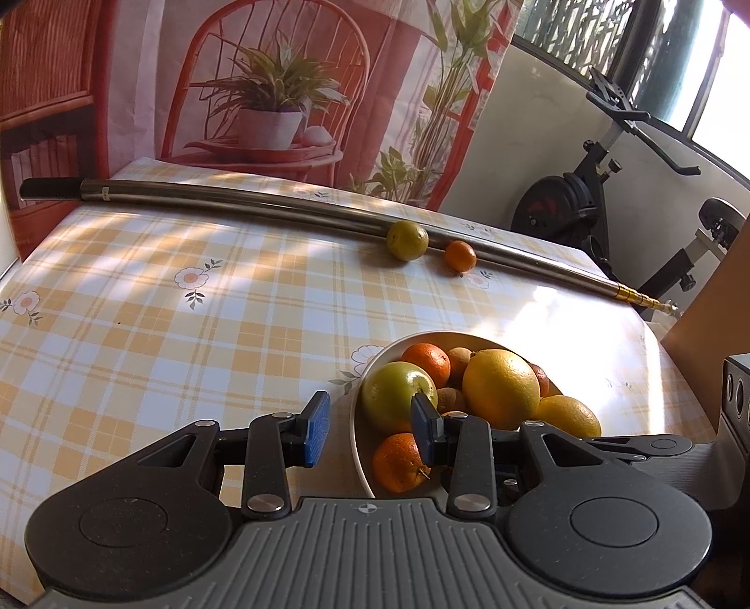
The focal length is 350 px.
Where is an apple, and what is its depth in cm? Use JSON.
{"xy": [386, 392], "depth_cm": 20.1}
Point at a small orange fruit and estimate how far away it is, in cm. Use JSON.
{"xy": [431, 358], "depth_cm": 24.2}
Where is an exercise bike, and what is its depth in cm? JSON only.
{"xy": [563, 210], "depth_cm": 118.6}
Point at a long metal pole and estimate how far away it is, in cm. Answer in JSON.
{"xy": [266, 206], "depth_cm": 37.7}
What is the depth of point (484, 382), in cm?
22.5
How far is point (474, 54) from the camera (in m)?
0.757
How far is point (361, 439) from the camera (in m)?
0.198
